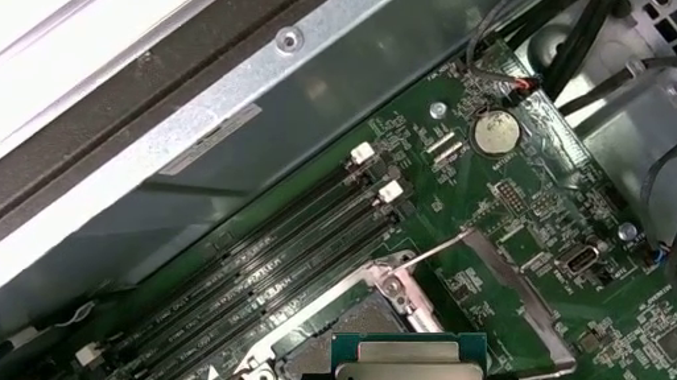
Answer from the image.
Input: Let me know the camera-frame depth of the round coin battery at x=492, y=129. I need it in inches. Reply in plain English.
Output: From where the picture was taken, the round coin battery at x=492, y=129 is about 9.2 inches away.
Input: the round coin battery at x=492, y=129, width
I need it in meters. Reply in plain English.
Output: Edge to edge, the round coin battery at x=492, y=129 spans 0.022 meters.
